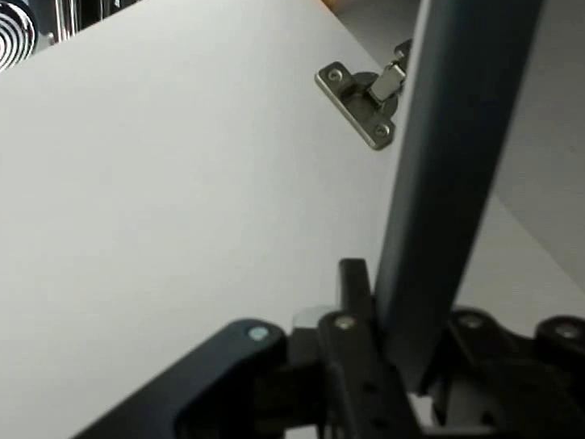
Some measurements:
Of the two, point (x=165, y=241) and the hinge at pixel (x=360, y=102), which one is farther back?
The hinge at pixel (x=360, y=102).
Report the depth value at point (x=277, y=308). No need to be exact.
319 mm.
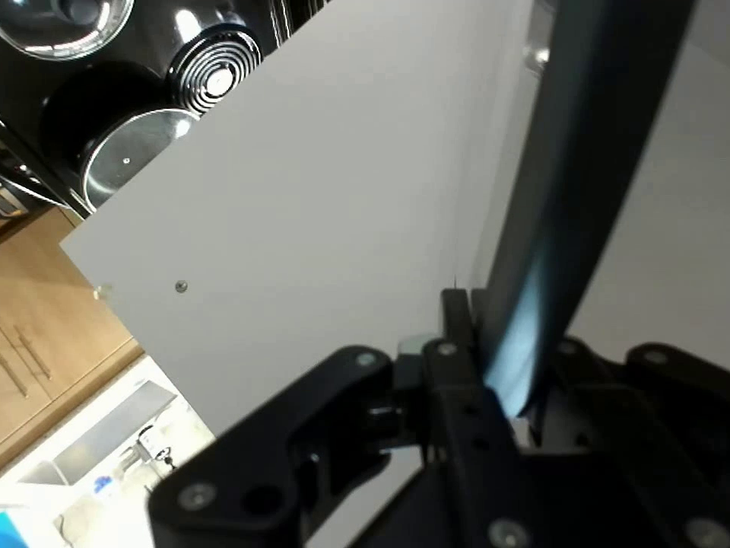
Of the two, point (x=110, y=273) and the lid at pixel (x=586, y=144), which one is farther back?
Point (x=110, y=273).
Report the depth value at point (x=394, y=148). No need to be exact.
388 mm.
